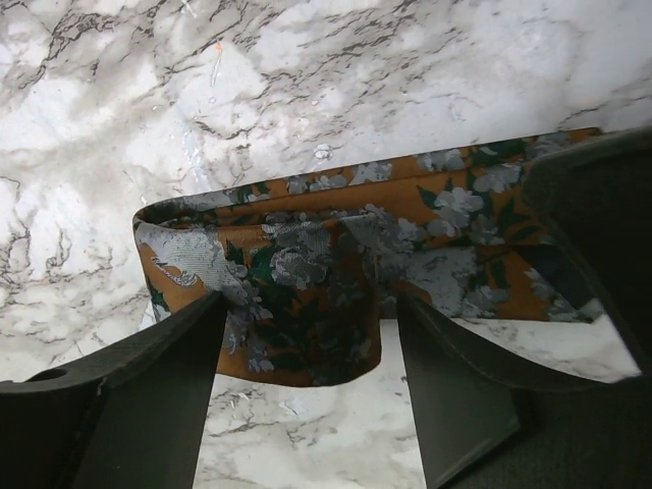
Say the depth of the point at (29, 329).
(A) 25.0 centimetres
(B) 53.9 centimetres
A

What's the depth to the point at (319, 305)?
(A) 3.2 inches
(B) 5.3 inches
B

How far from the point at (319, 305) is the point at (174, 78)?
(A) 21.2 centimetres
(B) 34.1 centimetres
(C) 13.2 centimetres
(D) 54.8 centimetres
C

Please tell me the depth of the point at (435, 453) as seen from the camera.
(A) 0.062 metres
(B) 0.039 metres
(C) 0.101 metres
C

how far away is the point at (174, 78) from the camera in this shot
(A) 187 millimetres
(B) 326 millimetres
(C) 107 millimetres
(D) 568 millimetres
A

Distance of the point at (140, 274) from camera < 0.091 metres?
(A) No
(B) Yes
A

